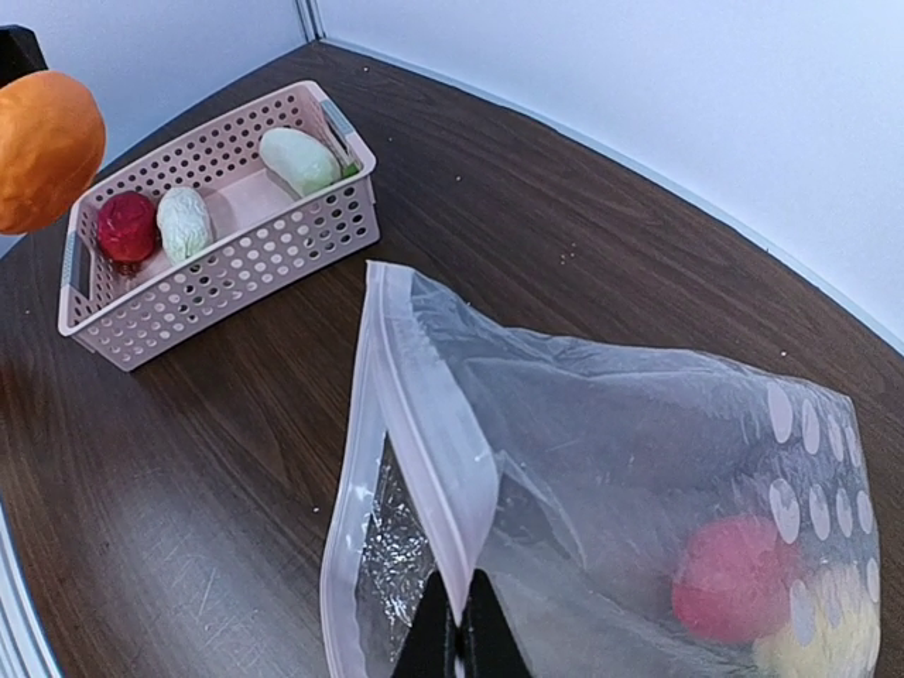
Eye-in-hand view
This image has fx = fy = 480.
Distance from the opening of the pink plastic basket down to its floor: 8 centimetres
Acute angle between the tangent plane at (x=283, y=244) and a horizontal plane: 86 deg
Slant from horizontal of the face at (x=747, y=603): 1 deg
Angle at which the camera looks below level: 58 deg
